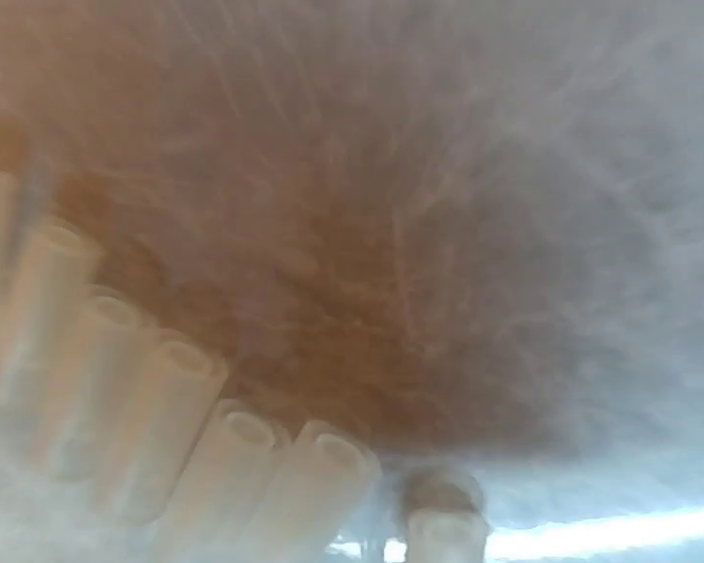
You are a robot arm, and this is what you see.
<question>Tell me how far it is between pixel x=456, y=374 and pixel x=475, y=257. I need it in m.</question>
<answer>0.021 m</answer>
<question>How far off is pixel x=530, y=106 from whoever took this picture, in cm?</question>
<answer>10.5 cm</answer>
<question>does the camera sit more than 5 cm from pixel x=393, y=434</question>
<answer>yes</answer>
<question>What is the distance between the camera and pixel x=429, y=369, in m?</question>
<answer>0.115 m</answer>
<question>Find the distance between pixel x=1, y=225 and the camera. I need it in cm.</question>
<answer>11.3 cm</answer>
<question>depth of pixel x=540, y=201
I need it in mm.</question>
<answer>108 mm</answer>
